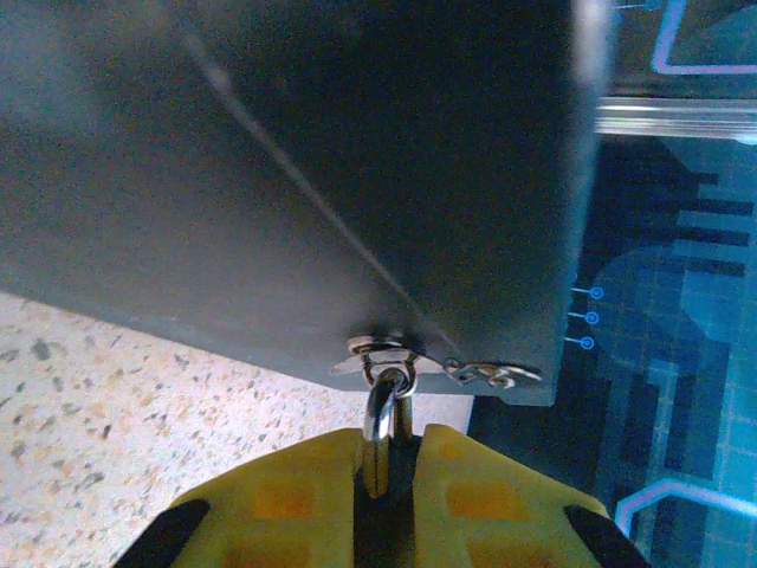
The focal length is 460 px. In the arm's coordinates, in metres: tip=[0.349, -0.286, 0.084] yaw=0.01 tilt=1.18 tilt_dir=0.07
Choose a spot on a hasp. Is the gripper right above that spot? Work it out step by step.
Hasp: at (385, 352)
Going straight down, the gripper lands at: (131, 373)
Error right in the image ≈ 0.005 m
Error up in the image ≈ 0.021 m
Image right, in the arm's axes = (cos(yaw), sin(yaw)) = (cos(0.01), sin(0.01)) = (1.000, 0.010)
Image up, in the arm's axes = (-sin(yaw), cos(yaw)) = (-0.010, 1.000)
Move = error right · image right + error up · image up = 0.005 · (1.000, 0.010) + 0.021 · (-0.010, 1.000) = (0.005, 0.021) m
New position = tip + move = (0.349, -0.286) + (0.005, 0.021) = (0.354, -0.265) m
Length of the move = √(0.005² + 0.021²) = 0.022 m
Lined up (within 0.02 m)? 0.022 ≥ 0.02, so no
